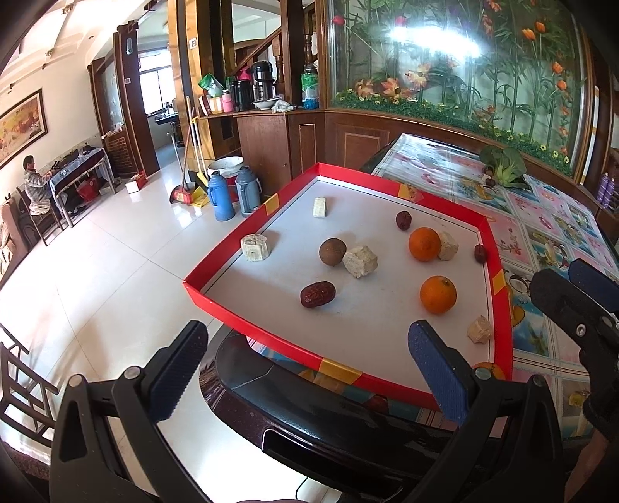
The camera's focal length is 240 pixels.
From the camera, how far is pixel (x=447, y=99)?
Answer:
98.1 centimetres
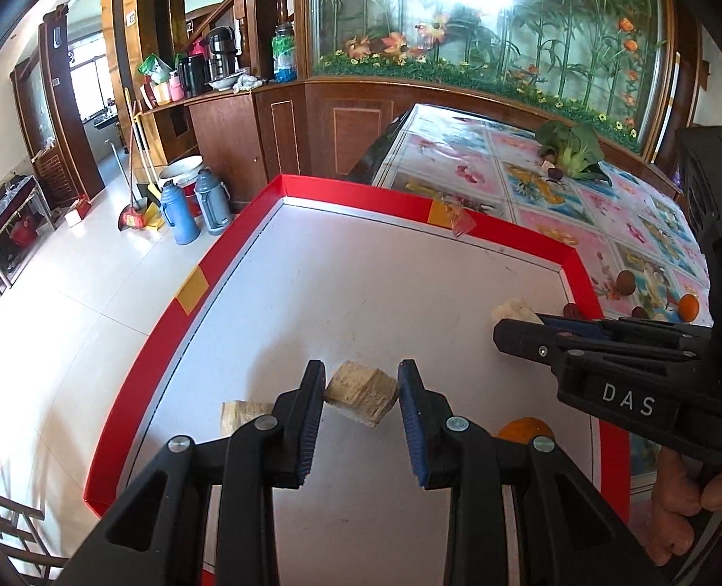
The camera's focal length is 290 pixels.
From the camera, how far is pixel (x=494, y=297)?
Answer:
18.5 centimetres
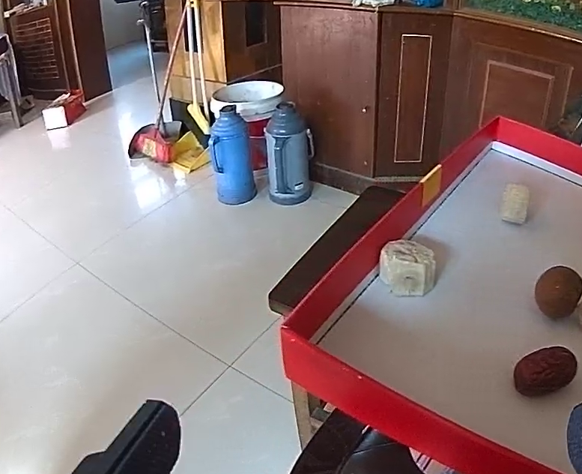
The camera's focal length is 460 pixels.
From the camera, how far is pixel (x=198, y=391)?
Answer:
108.3 centimetres
